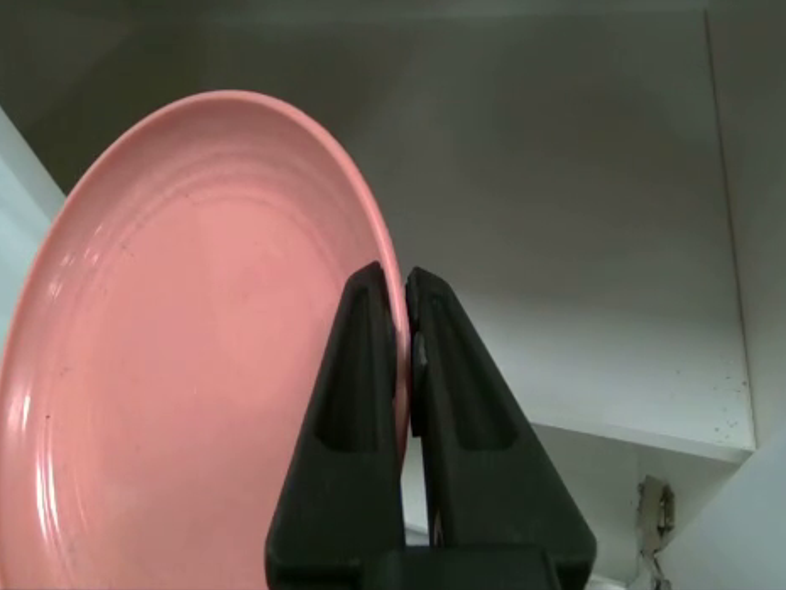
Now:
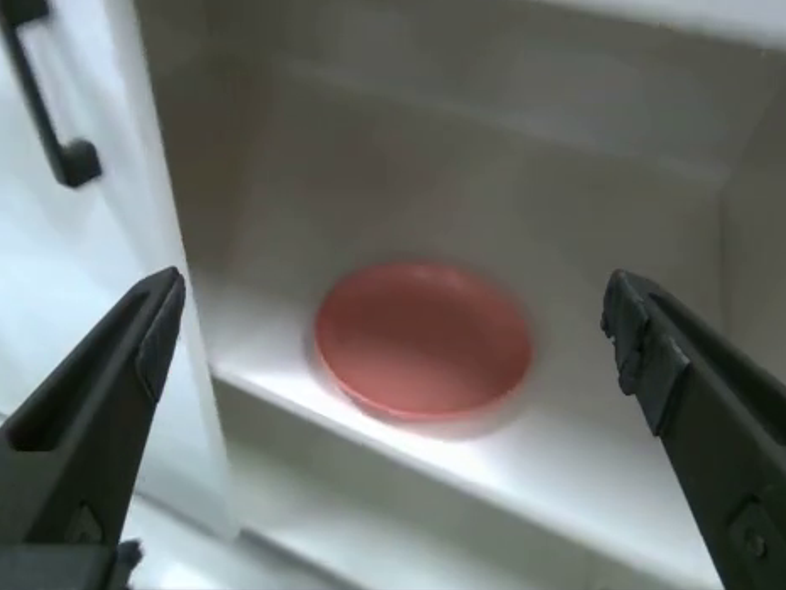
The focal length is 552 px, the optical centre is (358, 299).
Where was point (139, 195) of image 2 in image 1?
[8, 183]
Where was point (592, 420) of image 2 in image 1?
[585, 303]
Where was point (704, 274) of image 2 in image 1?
[697, 114]
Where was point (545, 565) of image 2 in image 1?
[596, 467]
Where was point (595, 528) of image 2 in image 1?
[604, 418]
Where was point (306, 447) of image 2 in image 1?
hidden
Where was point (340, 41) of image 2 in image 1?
out of view
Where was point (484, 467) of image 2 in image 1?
hidden
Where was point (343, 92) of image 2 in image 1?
[276, 30]
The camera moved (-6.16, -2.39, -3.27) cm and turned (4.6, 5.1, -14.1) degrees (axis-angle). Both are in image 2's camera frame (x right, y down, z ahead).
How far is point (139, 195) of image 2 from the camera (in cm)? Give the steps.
Same point in image 1: (8, 183)
Lens distortion: small
Corrected for the turn = (8, 183) rotated by (-4.6, -5.1, 14.1) degrees = (-21, 132)
Parallax in x = -21 - 139 = -160 px
Pixels from centre = -21 - 358 = -379 px
Depth = (focal length · move right - pixels from centre · move ahead) / parallax = (552 · (-6.16) - (-379) · (-3.27)) / (-160) = (-3400.32 - 1239.33) / (-160) = -4639.65 / (-160) = 29.0 cm
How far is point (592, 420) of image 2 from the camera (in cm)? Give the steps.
Same point in image 1: (585, 303)
Lens distortion: small
Corrected for the turn = (585, 303) rotated by (-4.6, -5.1, 14.1) degrees = (518, 394)
Parallax in x = 518 - 592 = -74 px
Pixels from centre = 518 - 358 = 160 px
Depth = (focal length · move right - pixels from centre · move ahead) / parallax = (552 · (-6.16) - 160 · (-3.27)) / (-74) = (-3400.32 - (-523.2)) / (-74) = -2877.12 / (-74) = 38.9 cm
